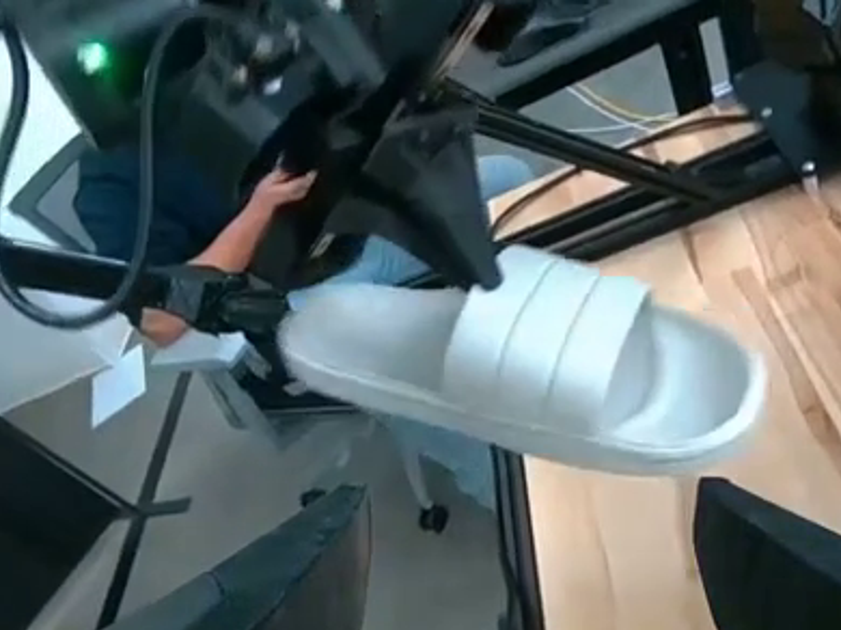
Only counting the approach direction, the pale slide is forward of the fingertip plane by 17.1 centimeters.
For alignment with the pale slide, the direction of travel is right.
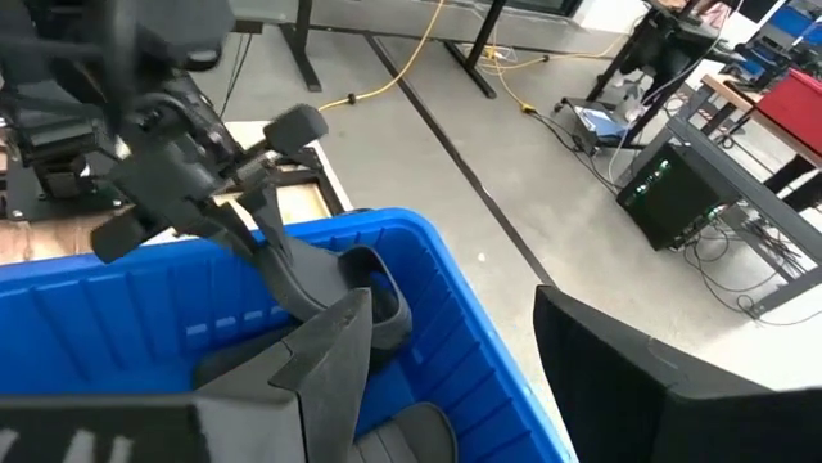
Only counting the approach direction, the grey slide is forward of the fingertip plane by 23.7 centimeters.
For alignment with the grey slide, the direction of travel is left.
